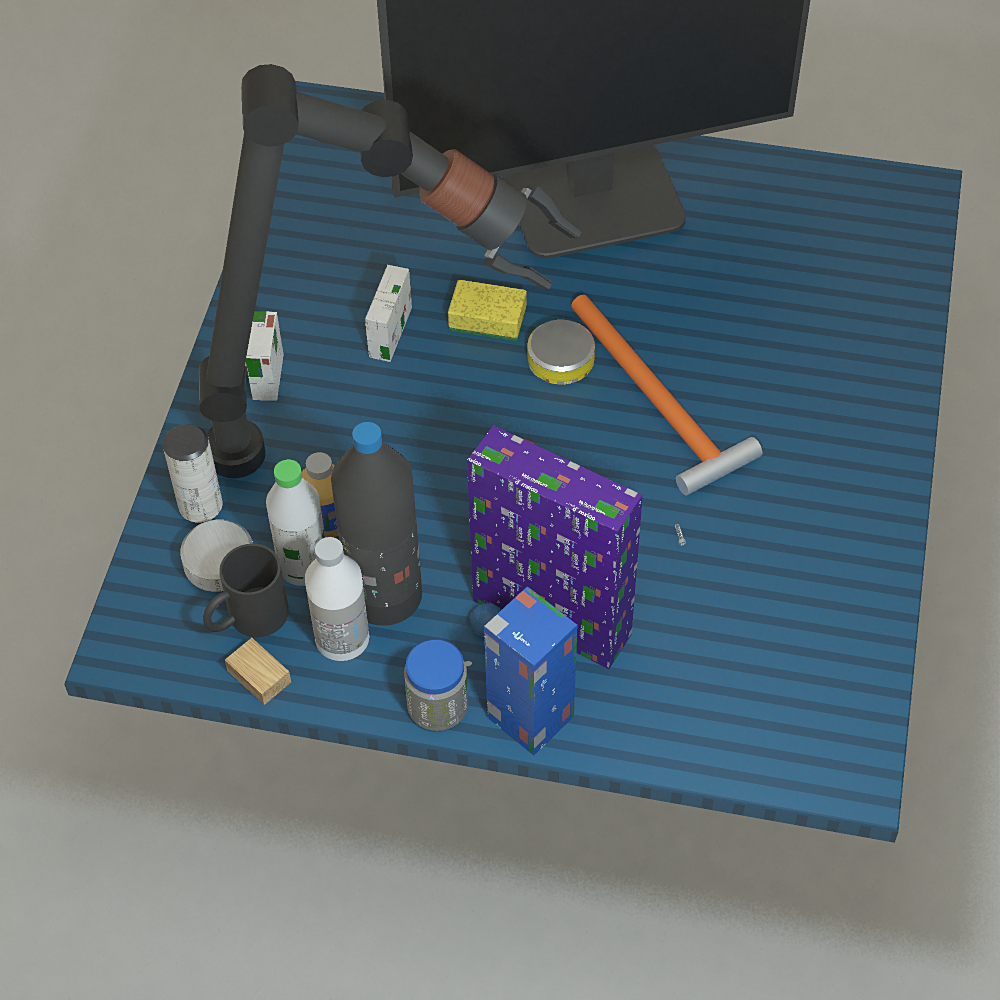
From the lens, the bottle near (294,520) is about two hundred twenty centimetres away.
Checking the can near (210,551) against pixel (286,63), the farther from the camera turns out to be pixel (286,63).
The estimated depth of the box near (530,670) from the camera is two hundred three centimetres.
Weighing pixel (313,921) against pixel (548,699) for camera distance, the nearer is pixel (548,699).
